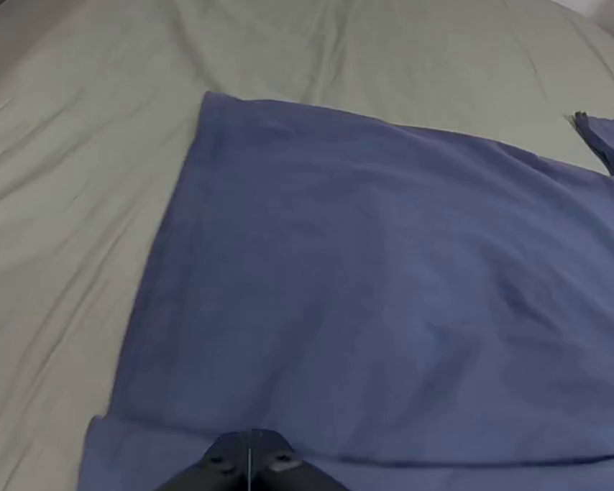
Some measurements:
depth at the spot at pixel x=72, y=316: 207mm
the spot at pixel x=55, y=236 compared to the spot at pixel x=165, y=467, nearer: the spot at pixel x=165, y=467
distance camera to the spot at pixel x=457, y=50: 485mm
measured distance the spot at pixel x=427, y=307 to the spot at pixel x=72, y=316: 215mm
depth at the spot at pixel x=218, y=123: 322mm
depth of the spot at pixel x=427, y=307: 249mm
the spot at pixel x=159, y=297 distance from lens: 223mm
